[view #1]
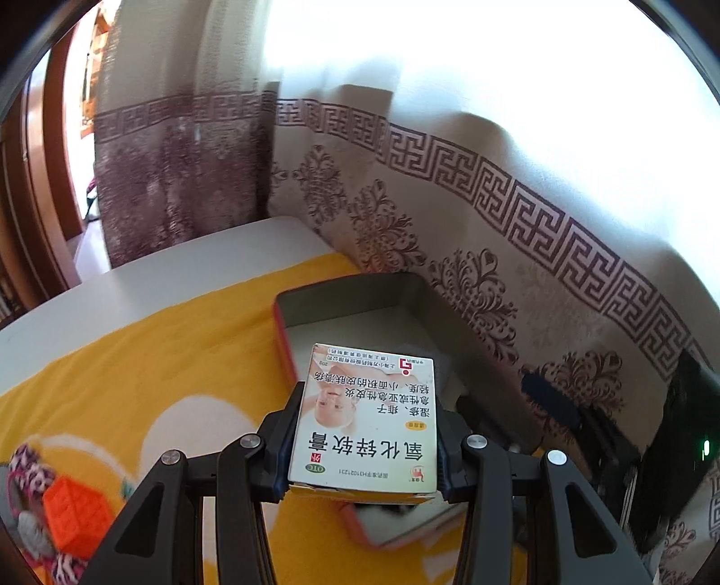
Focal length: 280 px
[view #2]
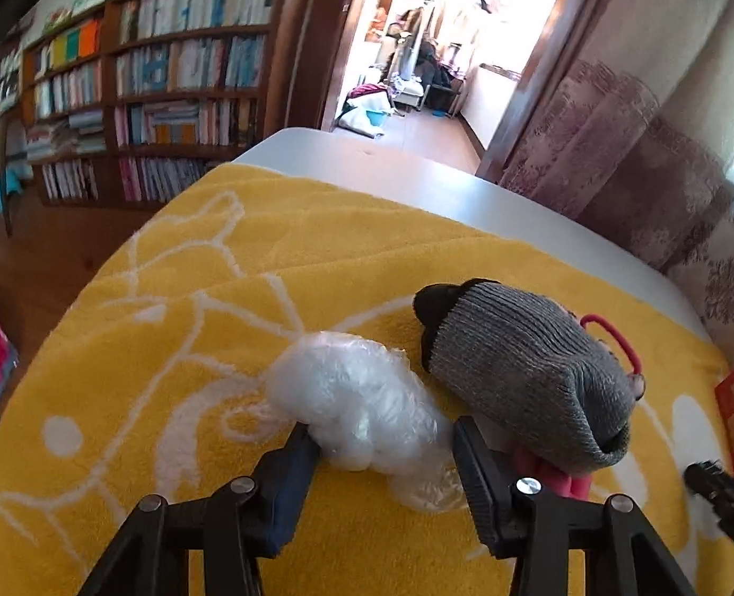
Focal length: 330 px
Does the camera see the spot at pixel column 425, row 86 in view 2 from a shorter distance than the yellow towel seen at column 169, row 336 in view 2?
nope

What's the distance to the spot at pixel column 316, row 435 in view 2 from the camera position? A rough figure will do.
In camera coordinates, the spot at pixel column 316, row 435 in view 2 has a depth of 4in.

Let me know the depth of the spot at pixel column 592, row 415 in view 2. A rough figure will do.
From the lens, the spot at pixel column 592, row 415 in view 2 is about 3in away.

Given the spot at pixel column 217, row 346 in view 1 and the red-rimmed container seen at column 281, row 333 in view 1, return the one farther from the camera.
Between the spot at pixel column 217, row 346 in view 1 and the red-rimmed container seen at column 281, row 333 in view 1, the more distant from the lens is the spot at pixel column 217, row 346 in view 1.

